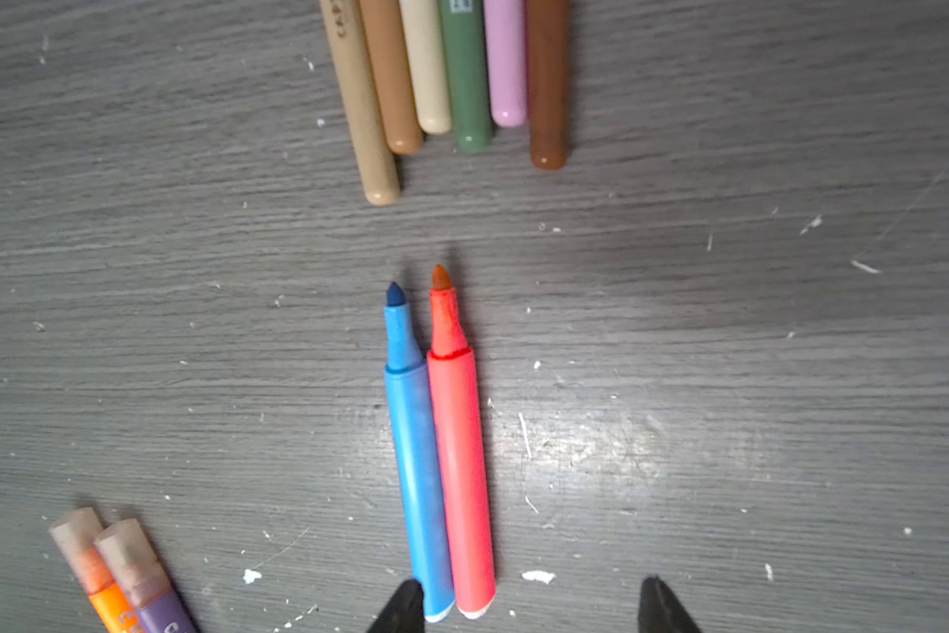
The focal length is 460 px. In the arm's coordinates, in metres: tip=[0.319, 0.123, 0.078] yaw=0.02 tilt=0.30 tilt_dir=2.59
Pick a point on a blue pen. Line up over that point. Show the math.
Blue pen: pixel (406, 363)
Spot straight below the gripper: (582, 435)
Error right in the picture: about -0.055 m
Error up in the picture: about 0.024 m
Picture right, in the arm's axes = (cos(yaw), sin(yaw)) = (cos(0.02), sin(0.02)) = (1.000, 0.020)
Picture up, in the arm's axes = (-sin(yaw), cos(yaw)) = (-0.020, 1.000)
Move = error right * picture right + error up * picture up = -0.055 * (1.000, 0.020) + 0.024 * (-0.020, 1.000) = (-0.055, 0.023) m
Goal = tip + move = (0.319, 0.123) + (-0.055, 0.023) = (0.264, 0.146) m
Length of the move = sqrt((-0.055)^2 + 0.023^2) = 0.060 m
Already lined up (within 0.02 m)? 0.060 >= 0.02, so no
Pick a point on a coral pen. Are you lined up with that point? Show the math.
Coral pen: pixel (452, 369)
Spot straight below the gripper: (582, 435)
Error right in the picture: about -0.039 m
Error up in the picture: about 0.024 m
Picture right, in the arm's axes = (cos(yaw), sin(yaw)) = (cos(0.02), sin(0.02)) = (1.000, 0.020)
Picture up, in the arm's axes = (-sin(yaw), cos(yaw)) = (-0.020, 1.000)
Move = error right * picture right + error up * picture up = -0.039 * (1.000, 0.020) + 0.024 * (-0.020, 1.000) = (-0.039, 0.023) m
Goal = tip + move = (0.319, 0.123) + (-0.039, 0.023) = (0.280, 0.146) m
Length of the move = sqrt((-0.039)^2 + 0.023^2) = 0.045 m
Lined up (within 0.02 m)? 0.045 >= 0.02, so no
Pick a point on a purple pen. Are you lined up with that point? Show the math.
Purple pen: pixel (122, 544)
Spot straight below the gripper: (582, 435)
Error right in the picture: about -0.202 m
Error up in the picture: about -0.070 m
Picture right, in the arm's axes = (cos(yaw), sin(yaw)) = (cos(0.02), sin(0.02)) = (1.000, 0.020)
Picture up, in the arm's axes = (-sin(yaw), cos(yaw)) = (-0.020, 1.000)
Move = error right * picture right + error up * picture up = -0.202 * (1.000, 0.020) + (-0.070) * (-0.020, 1.000) = (-0.201, -0.074) m
Goal = tip + move = (0.319, 0.123) + (-0.201, -0.074) = (0.118, 0.049) m
Length of the move = sqrt((-0.201)^2 + (-0.074)^2) = 0.214 m
Lined up (within 0.02 m)? 0.214 >= 0.02, so no
